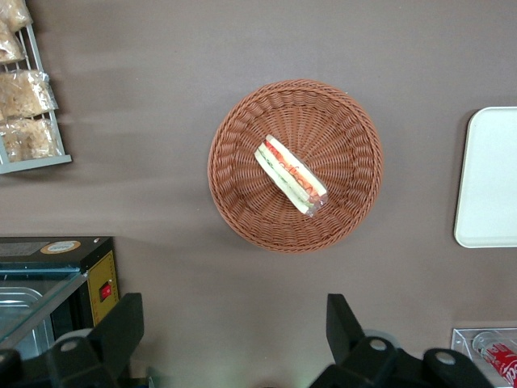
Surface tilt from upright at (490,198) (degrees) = 90
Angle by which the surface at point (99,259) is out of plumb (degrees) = 0
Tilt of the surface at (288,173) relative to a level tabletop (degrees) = 43
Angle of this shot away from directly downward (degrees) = 13
